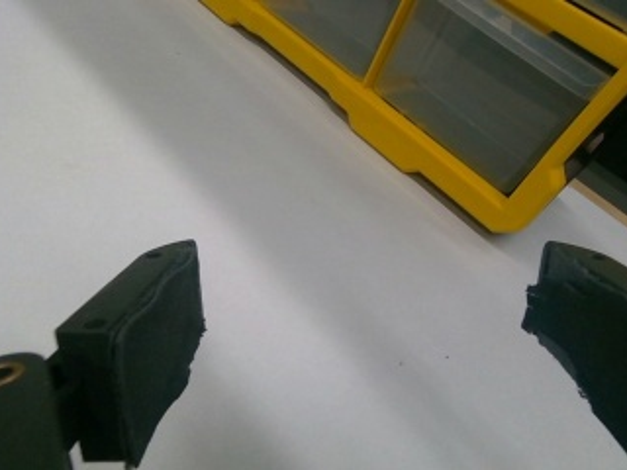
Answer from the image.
<question>How far from the camera would you say point column 267, row 77 is? Measure in inches. Tell me briefly.</question>
<answer>Around 11.7 inches.</answer>
<question>2 inches — is point column 606, row 353 closer than that to the camera? True or false?</question>
<answer>false</answer>
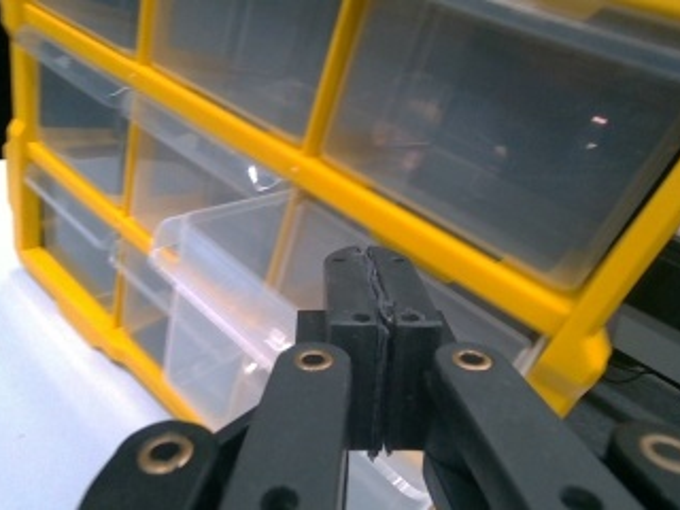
<question>How far from the camera would you say point column 644, row 115 is? Measure in inches. Tell me briefly.</question>
<answer>Around 5.2 inches.</answer>
<question>18 inches — is point column 166, row 171 closer than that to the camera? True or false?</question>
<answer>true</answer>
